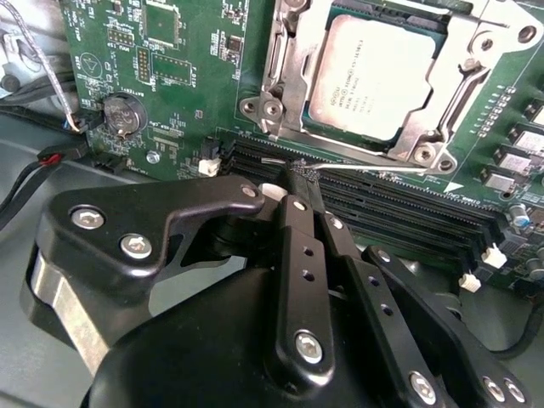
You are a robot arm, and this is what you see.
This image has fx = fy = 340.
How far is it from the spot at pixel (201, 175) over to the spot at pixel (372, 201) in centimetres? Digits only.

9.6

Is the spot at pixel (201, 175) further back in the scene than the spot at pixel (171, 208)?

Yes.

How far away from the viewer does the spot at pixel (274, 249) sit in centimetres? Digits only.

10.1

